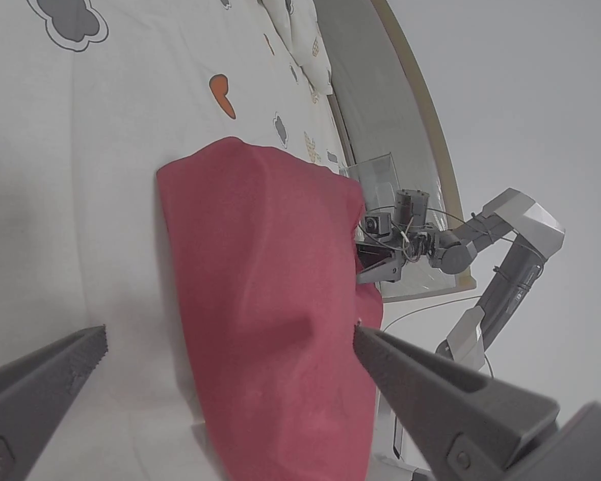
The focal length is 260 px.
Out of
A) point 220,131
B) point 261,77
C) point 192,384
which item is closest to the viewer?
point 192,384

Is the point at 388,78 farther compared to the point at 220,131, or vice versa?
the point at 388,78

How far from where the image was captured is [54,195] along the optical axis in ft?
0.21

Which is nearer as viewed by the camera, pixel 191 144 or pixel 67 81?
pixel 67 81

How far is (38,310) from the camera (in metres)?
0.06

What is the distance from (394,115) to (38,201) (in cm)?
113.9

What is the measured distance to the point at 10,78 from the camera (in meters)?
0.04

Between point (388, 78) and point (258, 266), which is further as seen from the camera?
point (388, 78)

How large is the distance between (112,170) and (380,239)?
376mm

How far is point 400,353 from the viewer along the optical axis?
80 mm

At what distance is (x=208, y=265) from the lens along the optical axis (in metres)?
0.10

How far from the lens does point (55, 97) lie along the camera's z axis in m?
0.06

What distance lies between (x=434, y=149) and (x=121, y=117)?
1128 millimetres

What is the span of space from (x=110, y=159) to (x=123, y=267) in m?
0.05

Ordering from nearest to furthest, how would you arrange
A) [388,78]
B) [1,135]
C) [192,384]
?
[1,135], [192,384], [388,78]

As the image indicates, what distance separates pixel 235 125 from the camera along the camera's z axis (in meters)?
0.21

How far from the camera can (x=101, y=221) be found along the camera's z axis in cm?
8.4

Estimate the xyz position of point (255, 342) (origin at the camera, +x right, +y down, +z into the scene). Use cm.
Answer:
(-1.6, 3.9, 9.9)

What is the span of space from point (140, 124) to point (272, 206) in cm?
8.3

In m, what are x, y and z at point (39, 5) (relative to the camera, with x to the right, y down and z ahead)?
(-0.104, -0.099, 0.047)

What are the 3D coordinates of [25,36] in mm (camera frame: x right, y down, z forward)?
(-101, -77, 45)

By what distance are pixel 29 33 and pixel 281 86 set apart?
1.220ft

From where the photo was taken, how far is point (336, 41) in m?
0.97
